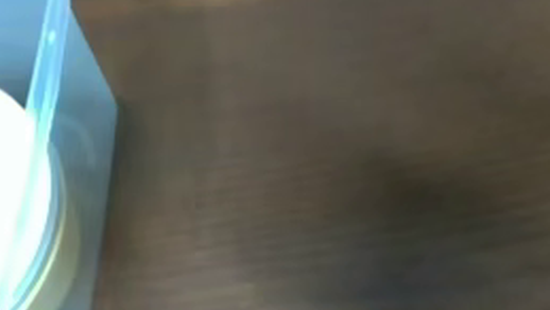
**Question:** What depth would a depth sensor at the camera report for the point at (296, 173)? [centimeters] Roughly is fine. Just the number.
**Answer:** 32

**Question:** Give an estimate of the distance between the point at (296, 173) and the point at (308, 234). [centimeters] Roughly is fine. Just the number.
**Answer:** 3

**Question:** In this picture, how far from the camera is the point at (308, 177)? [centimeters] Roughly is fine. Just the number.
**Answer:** 32

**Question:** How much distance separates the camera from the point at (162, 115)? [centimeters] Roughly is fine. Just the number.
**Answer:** 34

